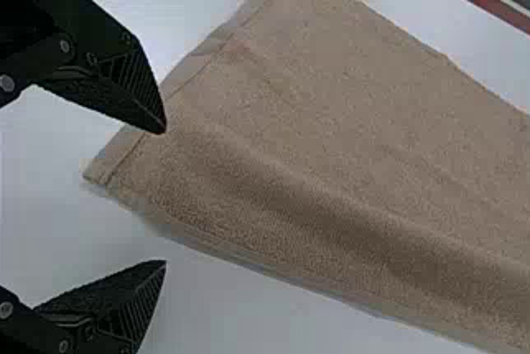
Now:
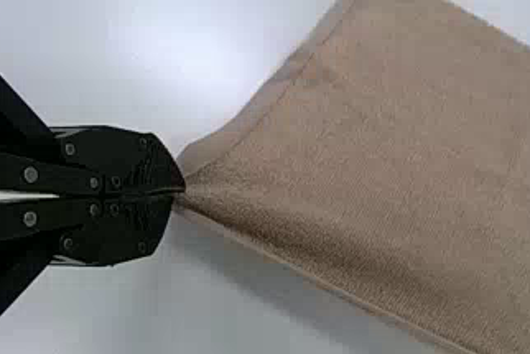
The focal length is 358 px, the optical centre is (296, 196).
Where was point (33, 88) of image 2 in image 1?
out of view
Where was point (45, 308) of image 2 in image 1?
out of view
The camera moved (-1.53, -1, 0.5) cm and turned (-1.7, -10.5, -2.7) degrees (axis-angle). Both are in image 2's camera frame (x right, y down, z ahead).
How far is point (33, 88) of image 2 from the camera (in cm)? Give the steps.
Match in image 1: out of view, so can't triangulate
Depth by eye ≈ 22.6 cm
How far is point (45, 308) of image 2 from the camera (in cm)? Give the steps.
Match in image 1: out of view, so can't triangulate
Depth by eye ≈ 18.6 cm
